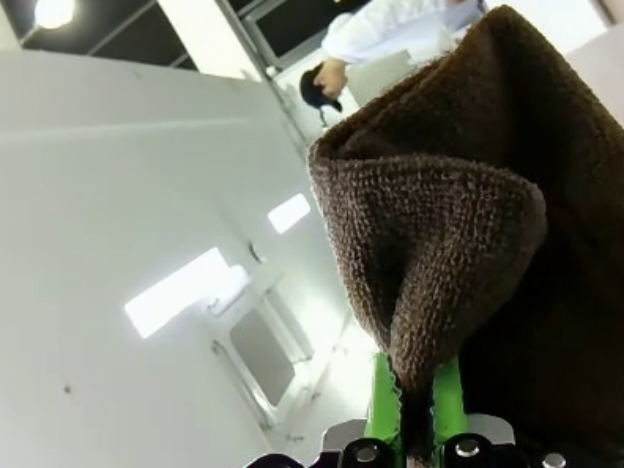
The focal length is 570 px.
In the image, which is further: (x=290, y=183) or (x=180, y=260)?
(x=290, y=183)

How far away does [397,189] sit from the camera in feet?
0.388

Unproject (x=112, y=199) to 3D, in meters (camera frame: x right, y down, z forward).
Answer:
(-0.998, -0.170, 2.762)

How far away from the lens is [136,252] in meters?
2.727

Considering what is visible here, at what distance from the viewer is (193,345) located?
107.50 inches

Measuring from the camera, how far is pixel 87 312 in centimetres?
223.8

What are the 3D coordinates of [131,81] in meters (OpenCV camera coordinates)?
(-1.174, -0.991, 3.531)

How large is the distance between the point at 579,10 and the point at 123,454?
208.0 centimetres

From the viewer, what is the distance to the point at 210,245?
3358mm

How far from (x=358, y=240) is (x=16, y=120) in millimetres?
2718

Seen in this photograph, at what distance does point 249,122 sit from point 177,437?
127.42 inches

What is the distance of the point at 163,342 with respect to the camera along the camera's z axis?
2.556 meters

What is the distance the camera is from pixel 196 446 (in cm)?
236.3

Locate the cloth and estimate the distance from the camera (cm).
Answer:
(547, 281), 13.0 cm

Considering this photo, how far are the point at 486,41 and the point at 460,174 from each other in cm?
4.2

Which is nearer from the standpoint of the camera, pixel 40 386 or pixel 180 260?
pixel 40 386

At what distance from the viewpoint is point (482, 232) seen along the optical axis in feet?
0.366
